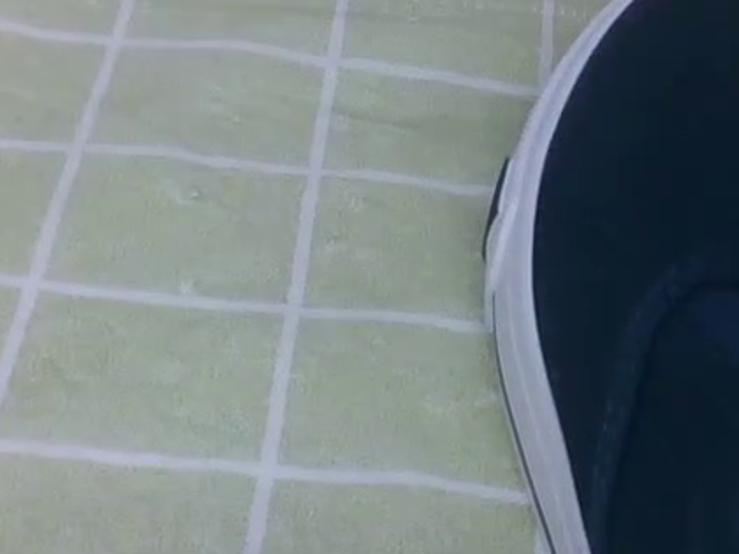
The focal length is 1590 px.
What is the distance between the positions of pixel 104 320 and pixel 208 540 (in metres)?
0.054

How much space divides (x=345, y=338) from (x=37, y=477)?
0.062 metres

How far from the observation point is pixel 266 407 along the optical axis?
0.282 metres

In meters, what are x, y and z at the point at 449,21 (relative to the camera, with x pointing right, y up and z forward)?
(0.019, 0.059, 0.373)

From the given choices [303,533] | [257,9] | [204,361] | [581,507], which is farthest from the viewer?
[257,9]

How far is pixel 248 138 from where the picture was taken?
0.336 m

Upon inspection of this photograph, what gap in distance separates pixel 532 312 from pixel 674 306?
0.135 feet

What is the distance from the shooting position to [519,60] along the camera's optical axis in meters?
0.364

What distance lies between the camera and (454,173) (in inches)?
13.10

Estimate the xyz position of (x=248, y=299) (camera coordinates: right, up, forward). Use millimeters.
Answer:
(-23, -4, 300)

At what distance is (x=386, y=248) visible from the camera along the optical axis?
31.4 cm

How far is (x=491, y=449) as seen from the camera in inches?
10.95

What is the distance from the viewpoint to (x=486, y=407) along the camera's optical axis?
286mm

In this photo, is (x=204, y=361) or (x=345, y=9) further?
(x=345, y=9)

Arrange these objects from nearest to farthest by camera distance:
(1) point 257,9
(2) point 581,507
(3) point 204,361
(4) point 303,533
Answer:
1. (2) point 581,507
2. (4) point 303,533
3. (3) point 204,361
4. (1) point 257,9

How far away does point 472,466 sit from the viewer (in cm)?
27.5

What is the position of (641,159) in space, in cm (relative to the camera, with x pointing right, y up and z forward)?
(4.6, 2.0, 26.7)

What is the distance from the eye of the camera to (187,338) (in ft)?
0.960

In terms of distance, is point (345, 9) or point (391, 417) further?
point (345, 9)

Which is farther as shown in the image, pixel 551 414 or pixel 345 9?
pixel 345 9

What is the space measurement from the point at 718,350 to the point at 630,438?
0.018 metres

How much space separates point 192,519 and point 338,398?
0.121 feet

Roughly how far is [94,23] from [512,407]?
0.465 ft
